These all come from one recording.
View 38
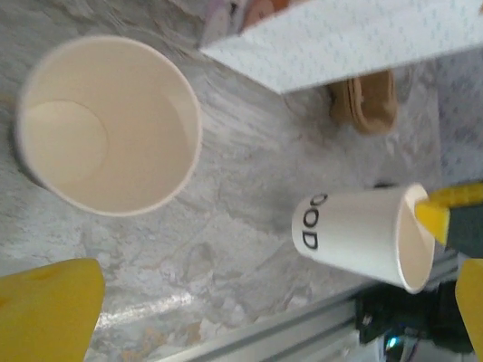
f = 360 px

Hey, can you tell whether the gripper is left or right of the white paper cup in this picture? Left.
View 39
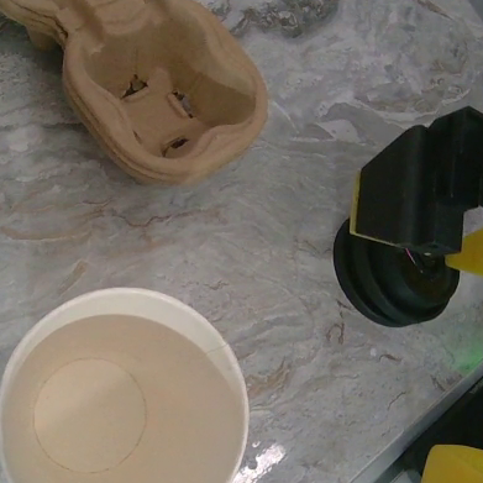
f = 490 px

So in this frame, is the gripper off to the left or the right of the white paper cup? Right.
